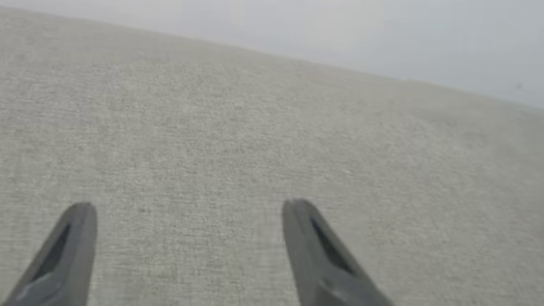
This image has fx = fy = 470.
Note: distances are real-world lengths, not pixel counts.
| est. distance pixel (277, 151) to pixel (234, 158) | 2.9 cm |
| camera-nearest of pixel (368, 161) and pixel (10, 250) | pixel (10, 250) |
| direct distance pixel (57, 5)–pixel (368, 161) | 38.0 cm |
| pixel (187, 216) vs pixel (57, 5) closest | pixel (187, 216) |
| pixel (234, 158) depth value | 25.9 cm |
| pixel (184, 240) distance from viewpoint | 20.4 cm |
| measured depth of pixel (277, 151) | 27.6 cm |
